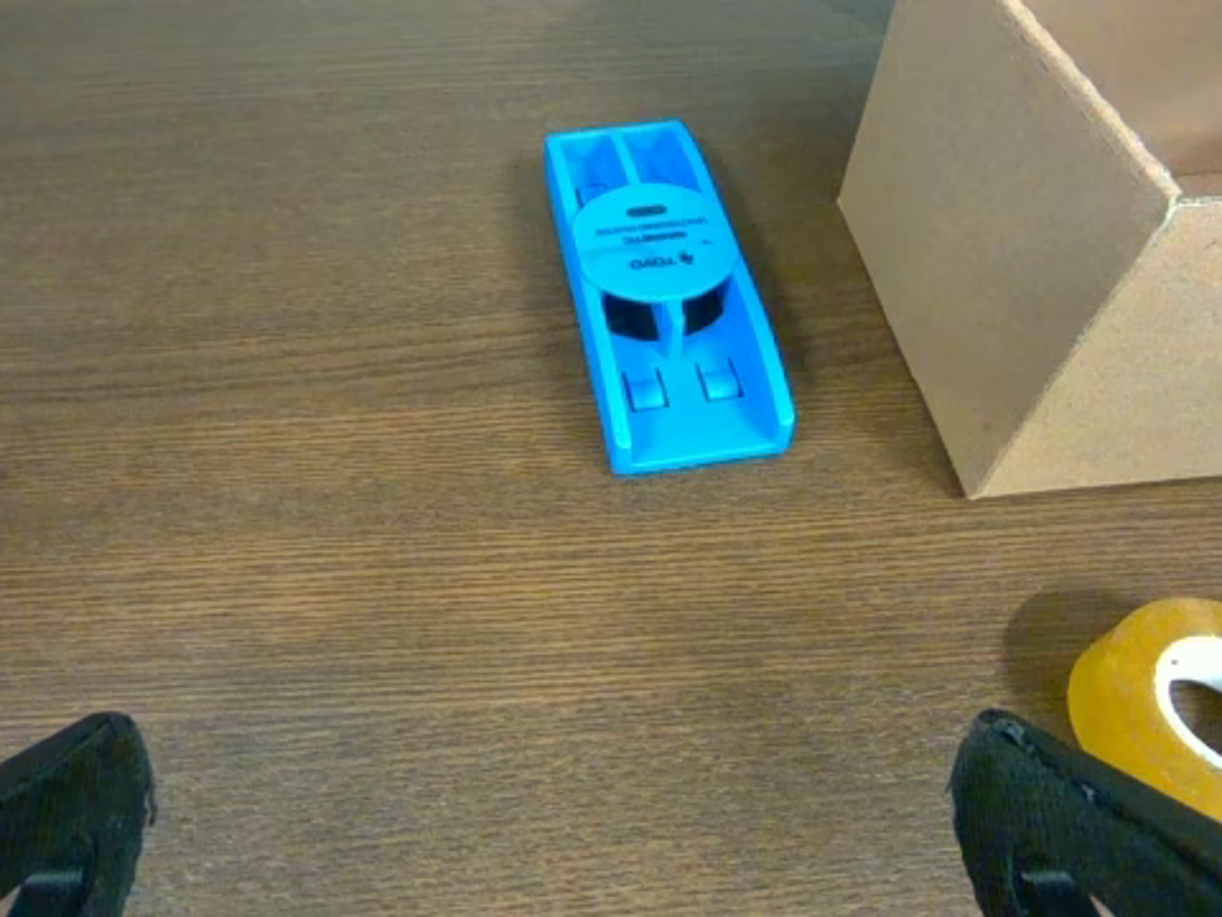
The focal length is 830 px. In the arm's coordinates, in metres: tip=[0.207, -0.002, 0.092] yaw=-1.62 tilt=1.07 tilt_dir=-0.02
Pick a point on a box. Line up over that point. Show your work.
Box: pixel (1111, 194)
Where the gripper would land: (575, 888)
Gap right in the image ≈ 0.111 m
Gap up in the image ≈ 0.113 m
Image right, in the arm's axes = (cos(yaw), sin(yaw)) = (cos(-1.62), sin(-1.62)) = (-0.049, -0.999)
Image up, in the arm's axes = (-sin(yaw), cos(yaw)) = (0.999, -0.049)
Move = gap right · image right + gap up · image up = 0.111 · (-0.049, -0.999) + 0.113 · (0.999, -0.049) = (0.107, -0.116) m
Goal = tip + move = (0.207, -0.002) + (0.107, -0.116) = (0.314, -0.118) m
Length of the move = √(0.107² + (-0.116)²) = 0.158 m
Lined up already (within 0.02 m)? 0.158 ≥ 0.02, so no
